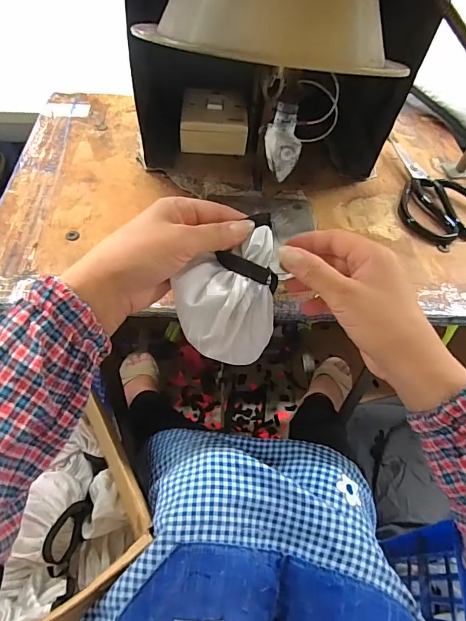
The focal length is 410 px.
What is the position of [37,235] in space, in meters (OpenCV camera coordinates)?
(-0.215, -0.083, 0.445)

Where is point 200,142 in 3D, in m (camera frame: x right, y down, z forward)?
(-0.042, -0.219, 0.529)

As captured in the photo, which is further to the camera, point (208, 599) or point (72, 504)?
point (72, 504)

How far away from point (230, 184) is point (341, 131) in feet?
0.643

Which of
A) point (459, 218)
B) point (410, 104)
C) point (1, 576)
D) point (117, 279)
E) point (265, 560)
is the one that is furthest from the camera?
point (410, 104)

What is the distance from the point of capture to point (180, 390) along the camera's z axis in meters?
1.153

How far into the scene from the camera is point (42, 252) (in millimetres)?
430

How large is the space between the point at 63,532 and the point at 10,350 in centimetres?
48.4

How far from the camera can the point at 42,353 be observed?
0.255 meters

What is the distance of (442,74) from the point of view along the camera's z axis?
616mm

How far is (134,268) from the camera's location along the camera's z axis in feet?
0.900

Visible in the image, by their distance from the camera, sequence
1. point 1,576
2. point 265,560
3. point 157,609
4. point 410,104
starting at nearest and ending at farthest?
1. point 157,609
2. point 265,560
3. point 1,576
4. point 410,104

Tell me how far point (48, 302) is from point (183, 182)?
0.987ft

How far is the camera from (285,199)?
1.666 feet

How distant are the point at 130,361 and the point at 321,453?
0.568 metres

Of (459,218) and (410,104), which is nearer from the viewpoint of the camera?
(459,218)

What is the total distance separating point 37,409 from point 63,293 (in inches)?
2.88

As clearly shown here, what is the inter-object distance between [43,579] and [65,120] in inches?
26.26

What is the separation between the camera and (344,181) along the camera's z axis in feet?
1.790

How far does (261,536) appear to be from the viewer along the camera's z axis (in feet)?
1.450

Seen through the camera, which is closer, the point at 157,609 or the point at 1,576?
the point at 157,609

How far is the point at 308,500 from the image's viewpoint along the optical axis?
0.444 meters

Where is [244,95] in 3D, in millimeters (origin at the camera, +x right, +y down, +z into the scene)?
(15, -295, 556)
